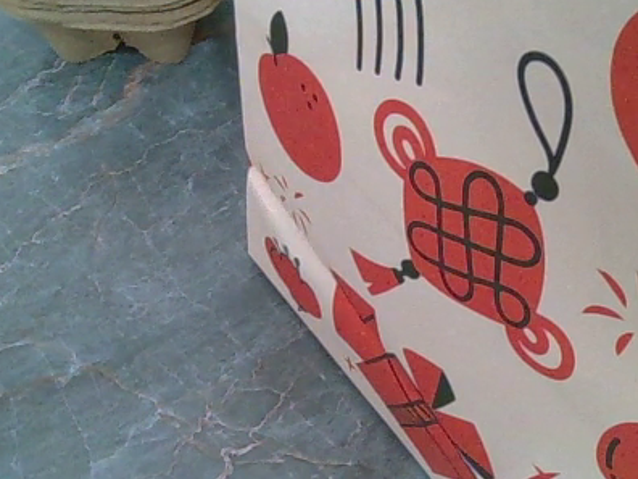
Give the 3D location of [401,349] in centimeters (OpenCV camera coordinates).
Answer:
(2.4, 3.2, 18.3)

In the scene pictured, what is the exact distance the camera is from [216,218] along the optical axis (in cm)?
27.7

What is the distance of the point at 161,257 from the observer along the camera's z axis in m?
0.27

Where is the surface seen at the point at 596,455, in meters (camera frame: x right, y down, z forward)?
(0.061, 0.047, 0.131)

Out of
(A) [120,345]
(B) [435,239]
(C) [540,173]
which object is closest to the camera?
(C) [540,173]

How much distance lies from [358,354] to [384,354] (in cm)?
1.8

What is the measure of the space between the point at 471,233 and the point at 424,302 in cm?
3.3

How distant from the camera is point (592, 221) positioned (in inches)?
4.20

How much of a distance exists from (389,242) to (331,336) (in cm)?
7.2

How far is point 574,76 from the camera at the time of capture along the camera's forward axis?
98 mm

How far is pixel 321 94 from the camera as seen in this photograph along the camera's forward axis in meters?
0.16

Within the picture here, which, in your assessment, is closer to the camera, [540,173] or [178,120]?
[540,173]

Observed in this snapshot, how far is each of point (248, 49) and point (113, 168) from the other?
12.8 centimetres

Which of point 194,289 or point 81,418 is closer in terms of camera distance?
point 81,418

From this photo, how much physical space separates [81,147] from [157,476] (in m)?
0.15

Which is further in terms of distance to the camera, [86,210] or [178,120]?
[178,120]

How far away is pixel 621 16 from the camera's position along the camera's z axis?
3.48 inches

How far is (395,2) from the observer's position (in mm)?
123

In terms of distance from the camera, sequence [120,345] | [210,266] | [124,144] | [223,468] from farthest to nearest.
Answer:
[124,144], [210,266], [120,345], [223,468]

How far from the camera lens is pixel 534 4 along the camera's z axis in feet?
0.33

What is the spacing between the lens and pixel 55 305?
251 millimetres

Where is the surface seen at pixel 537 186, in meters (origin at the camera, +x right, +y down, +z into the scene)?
(0.040, -0.010, 0.114)

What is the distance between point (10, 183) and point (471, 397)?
0.22m
